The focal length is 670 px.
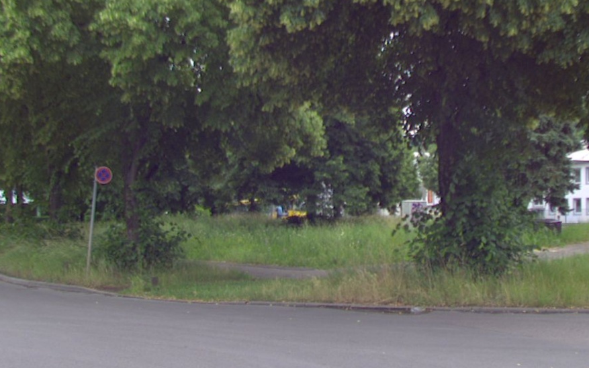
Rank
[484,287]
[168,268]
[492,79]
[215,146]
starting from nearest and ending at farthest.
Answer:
[484,287]
[492,79]
[168,268]
[215,146]

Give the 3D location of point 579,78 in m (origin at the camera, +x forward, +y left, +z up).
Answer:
(12.90, -5.42, 1.93)

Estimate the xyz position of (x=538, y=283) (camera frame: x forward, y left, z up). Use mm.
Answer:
(12055, -4387, -1740)

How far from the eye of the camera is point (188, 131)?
1870cm

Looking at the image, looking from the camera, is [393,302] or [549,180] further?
[549,180]

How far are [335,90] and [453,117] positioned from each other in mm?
4024

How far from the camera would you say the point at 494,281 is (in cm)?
1189

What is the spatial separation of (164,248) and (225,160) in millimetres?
3195

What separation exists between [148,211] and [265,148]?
196 inches

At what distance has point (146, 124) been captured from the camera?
59.1 ft

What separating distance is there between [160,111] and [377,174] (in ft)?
49.8

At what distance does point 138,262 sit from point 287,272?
461 cm

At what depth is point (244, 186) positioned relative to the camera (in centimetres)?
3458

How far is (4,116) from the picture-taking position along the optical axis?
27375 mm

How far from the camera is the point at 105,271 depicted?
674 inches

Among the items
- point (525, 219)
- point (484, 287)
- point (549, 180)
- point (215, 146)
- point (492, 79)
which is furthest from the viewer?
point (549, 180)

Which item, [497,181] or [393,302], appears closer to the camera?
[393,302]

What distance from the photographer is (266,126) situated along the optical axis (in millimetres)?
22311

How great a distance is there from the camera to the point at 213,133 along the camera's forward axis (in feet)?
64.4

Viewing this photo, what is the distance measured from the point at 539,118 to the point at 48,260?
46.0 feet

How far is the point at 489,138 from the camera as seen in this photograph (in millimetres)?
14131

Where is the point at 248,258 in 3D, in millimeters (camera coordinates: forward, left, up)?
(23935, 1631, -2590)

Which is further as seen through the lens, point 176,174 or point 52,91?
point 52,91
